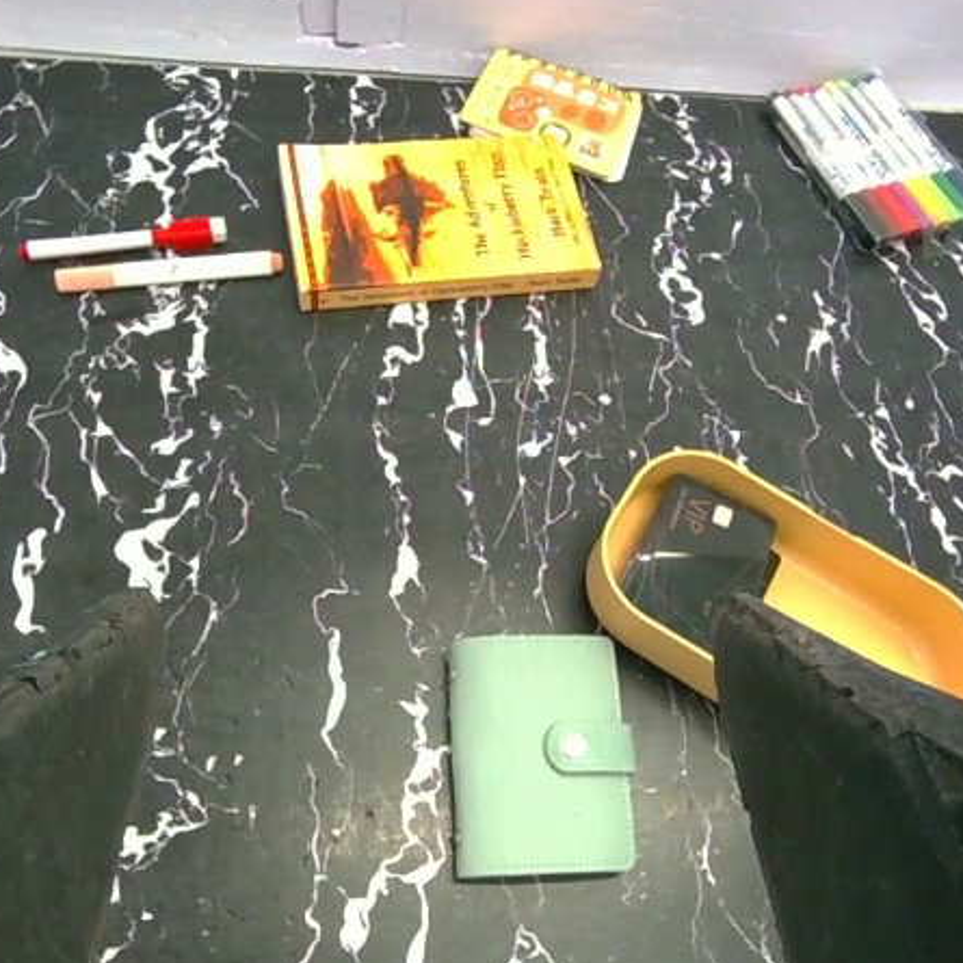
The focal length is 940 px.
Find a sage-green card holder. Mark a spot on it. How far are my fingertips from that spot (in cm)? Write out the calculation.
Where the fingertips would meet: pixel (437, 612), depth ≈ 14.9 cm
Sage-green card holder: pixel (542, 749), depth ≈ 41.4 cm
Ahead = object depth - fingertip depth = 41.4 - 14.9 = 26.5 cm
Right of the fingertips ≈ 4.2 cm
Down from the fingertips ≈ 9.3 cm
Total distance = √(ahead² + right² + down²) = √(26.5² + 4.2² + 9.3²) = 28.4 cm
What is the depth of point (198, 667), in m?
0.43
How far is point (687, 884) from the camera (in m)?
0.41
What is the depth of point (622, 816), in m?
0.41
